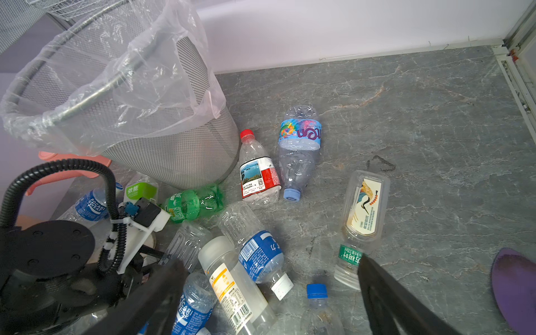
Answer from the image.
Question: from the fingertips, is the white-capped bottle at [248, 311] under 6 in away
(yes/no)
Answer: No.

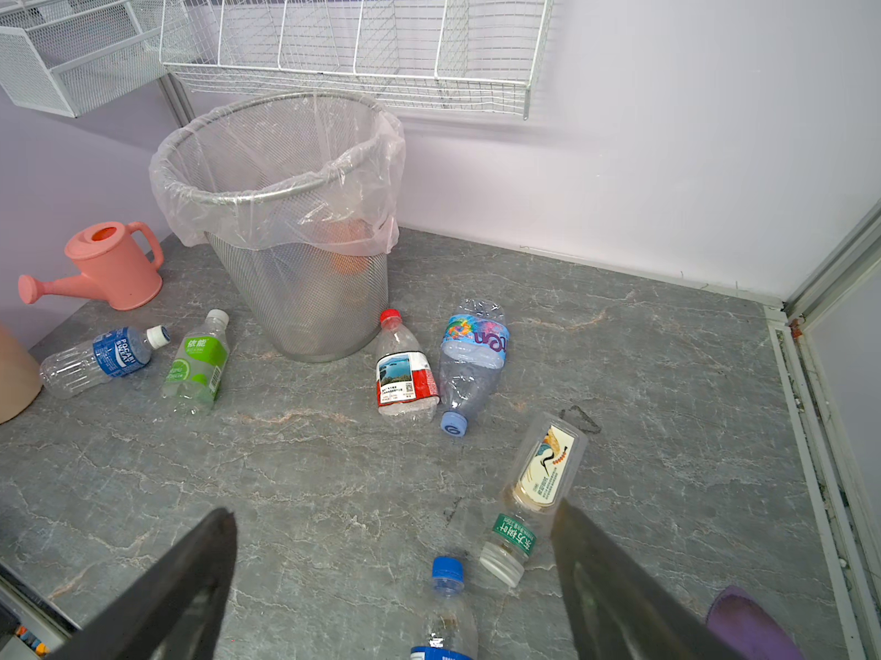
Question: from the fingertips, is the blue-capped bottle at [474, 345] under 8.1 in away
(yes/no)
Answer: No.

